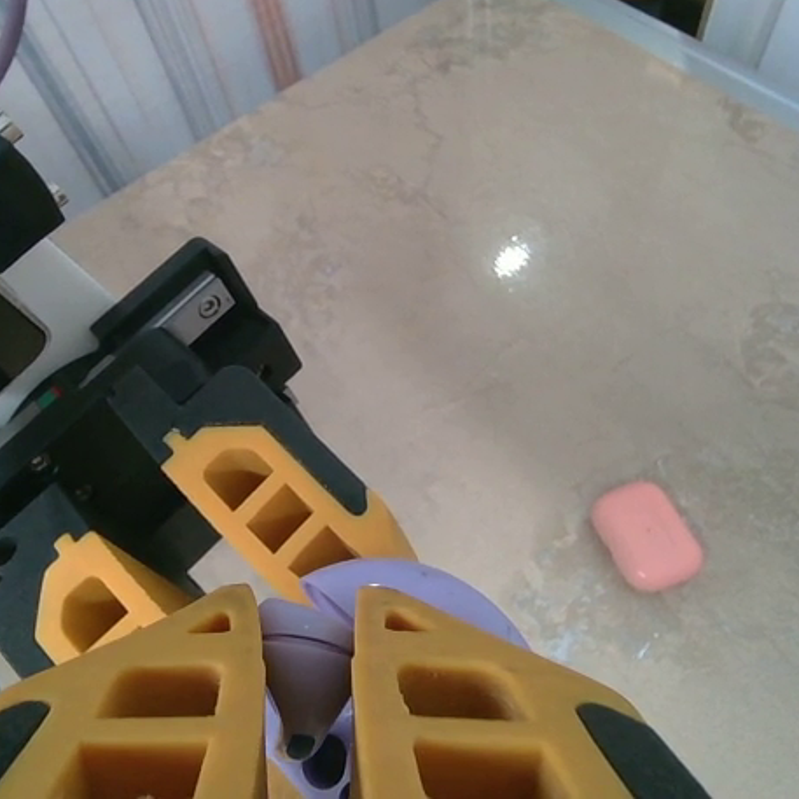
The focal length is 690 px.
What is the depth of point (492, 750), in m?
0.06
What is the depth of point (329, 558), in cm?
12.7
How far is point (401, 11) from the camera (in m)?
0.76
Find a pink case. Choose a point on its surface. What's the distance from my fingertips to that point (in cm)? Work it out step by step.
Where the fingertips would meet: pixel (322, 637), depth ≈ 9.4 cm
Pink case: pixel (640, 527), depth ≈ 38.8 cm
Ahead = object depth − fingertip depth = 38.8 − 9.4 = 29.4 cm
Right of the fingertips ≈ 18.5 cm
Down from the fingertips ≈ 5.0 cm
Straight-line distance = √(ahead² + right² + down²) = √(29.4² + 18.5² + 5.0²) = 35.1 cm
